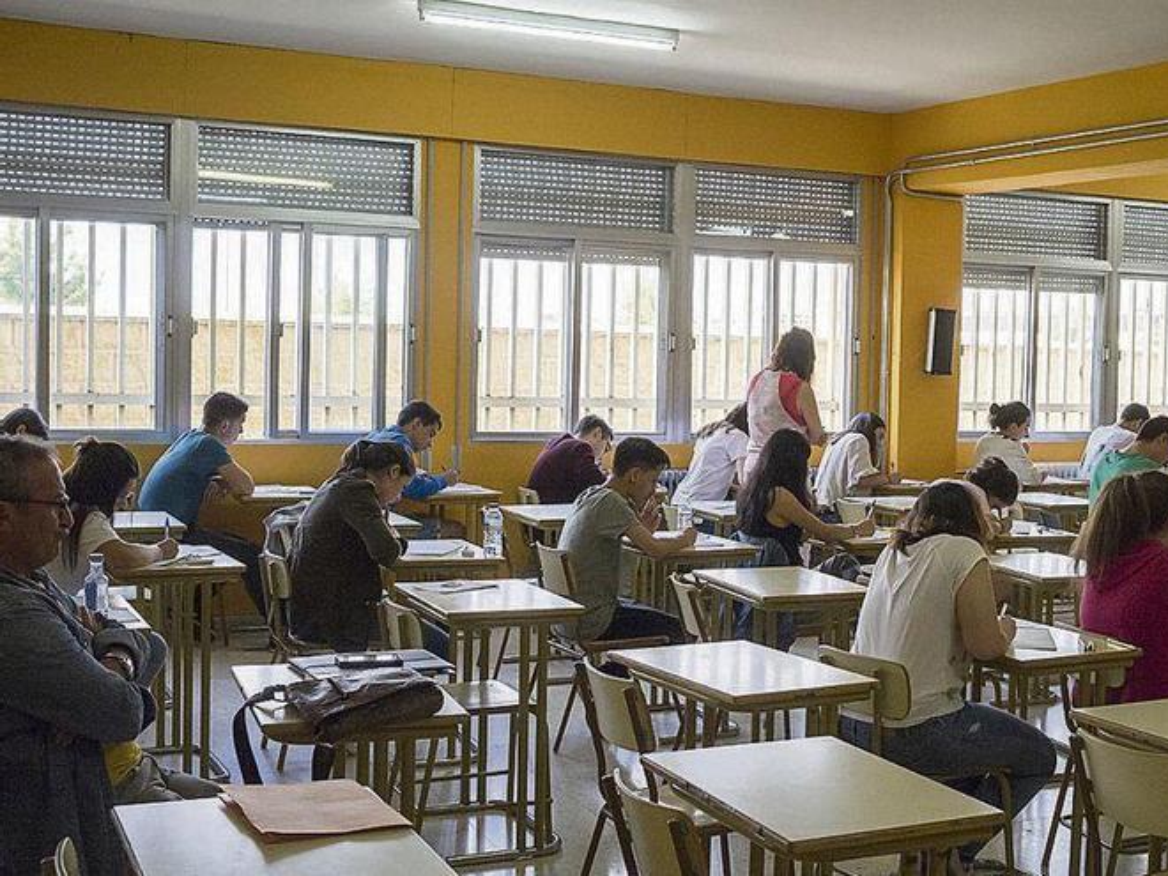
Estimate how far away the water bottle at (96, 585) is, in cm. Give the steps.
Endpoints: (94, 554), (94, 614)
Actual size ≈ 17.7 cm
Size in pixels = 614 - 554 = 60 px
Focal length ≈ 1550 px
Distance = focal length · actual size / size in pixels = 1550 · 17.7 / 60 = 457.2 cm
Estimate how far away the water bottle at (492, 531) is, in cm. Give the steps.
Endpoints: (493, 506), (492, 554)
Actual size ≈ 22.1 cm
Size in pixels = √((493 - 492)² + (554 - 506)²) = 48 px
Distance = focal length · actual size / size in pixels = 1550 · 22.1 / 48 = 713.6 cm
